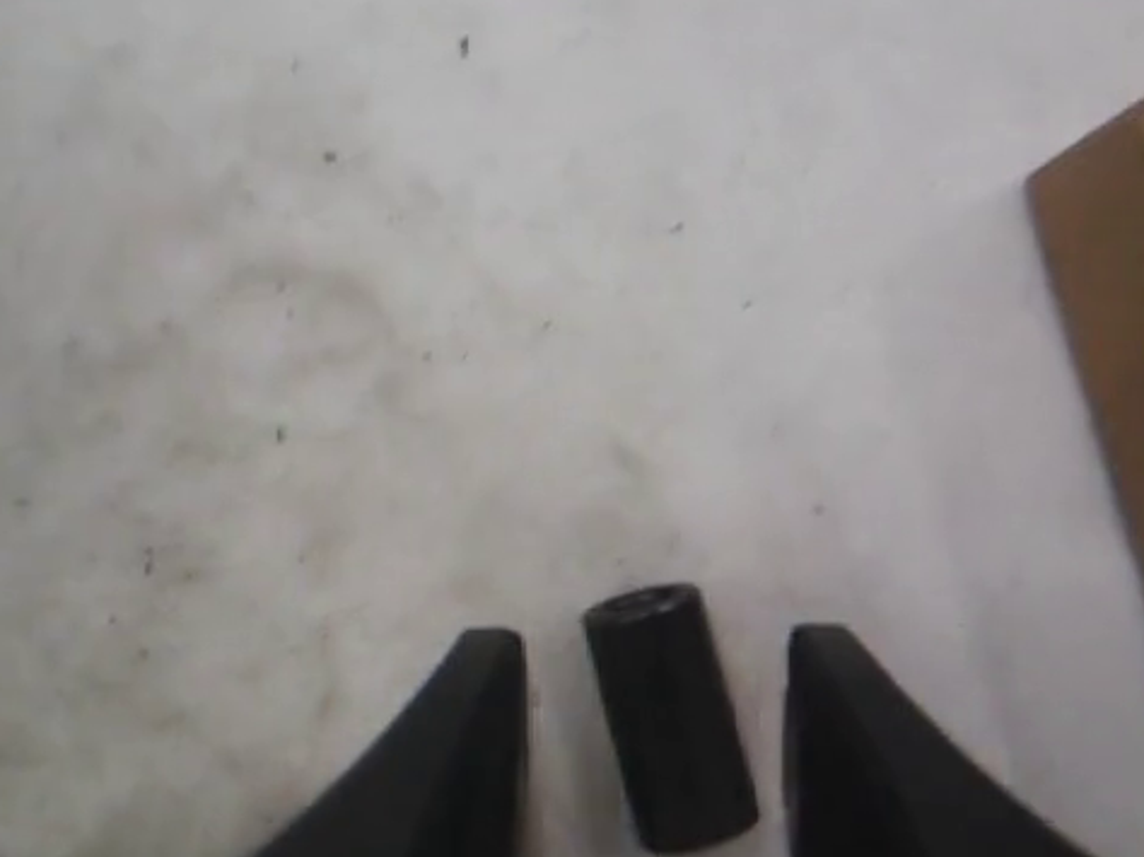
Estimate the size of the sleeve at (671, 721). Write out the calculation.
True span ~ 3.5 cm
Edge pixels: (637, 589), (704, 849)
Apparent span = sqrt((704 - 637)**2 + (849 - 589)**2) = 268 px
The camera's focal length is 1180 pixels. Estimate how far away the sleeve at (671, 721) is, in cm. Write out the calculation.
Distance from the camera = focal length * true span / apparent span = 1180 * 3.5 / 268 = 15.4 cm
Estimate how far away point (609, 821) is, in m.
0.168
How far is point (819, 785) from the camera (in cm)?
10.3
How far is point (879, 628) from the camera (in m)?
0.176
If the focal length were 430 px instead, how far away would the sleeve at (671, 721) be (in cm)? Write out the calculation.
Distance from the camera = focal length * true span / apparent span = 430 * 3.5 / 268 = 5.6 cm
